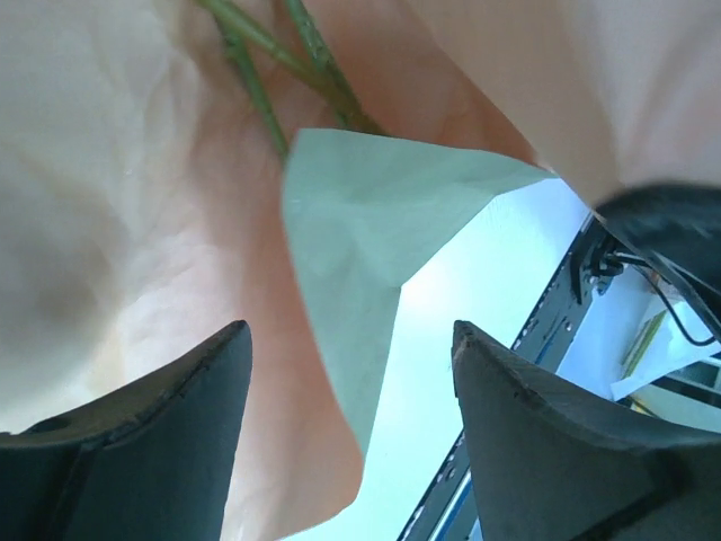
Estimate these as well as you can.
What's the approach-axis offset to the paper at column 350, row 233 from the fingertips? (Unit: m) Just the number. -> 0.076
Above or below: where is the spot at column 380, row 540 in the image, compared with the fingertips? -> Below
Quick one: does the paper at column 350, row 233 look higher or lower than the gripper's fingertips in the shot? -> Higher
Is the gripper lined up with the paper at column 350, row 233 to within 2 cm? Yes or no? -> No
